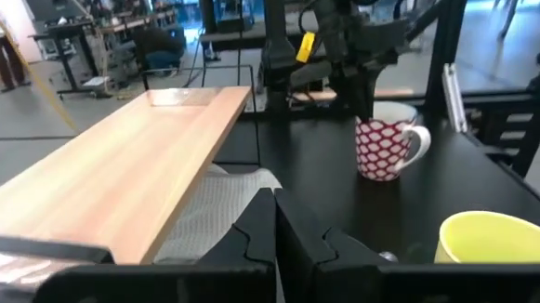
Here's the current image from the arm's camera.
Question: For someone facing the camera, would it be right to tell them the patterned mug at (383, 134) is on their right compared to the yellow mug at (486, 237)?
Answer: yes

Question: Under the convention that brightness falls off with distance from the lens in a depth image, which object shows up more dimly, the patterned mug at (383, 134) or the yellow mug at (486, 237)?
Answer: the patterned mug

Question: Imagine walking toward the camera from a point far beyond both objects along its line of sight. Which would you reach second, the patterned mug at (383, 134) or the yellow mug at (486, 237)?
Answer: the yellow mug

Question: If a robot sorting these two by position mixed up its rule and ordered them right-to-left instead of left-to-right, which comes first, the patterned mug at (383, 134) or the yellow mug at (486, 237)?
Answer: the yellow mug

